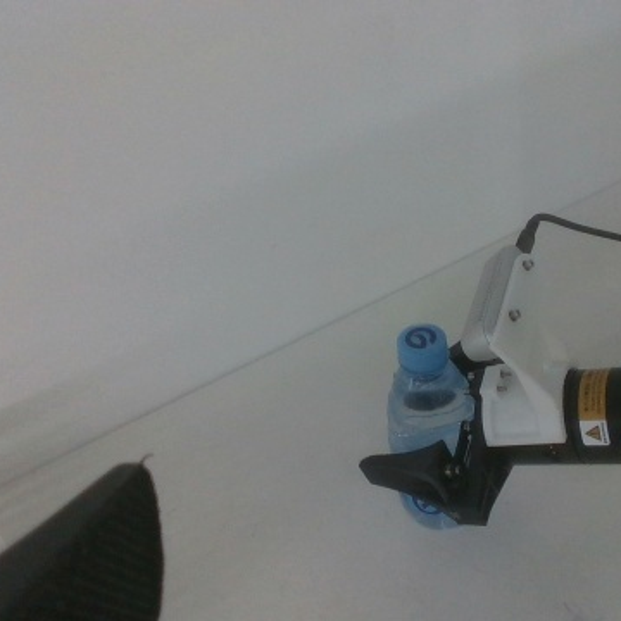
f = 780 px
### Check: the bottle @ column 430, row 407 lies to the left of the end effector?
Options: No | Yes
No

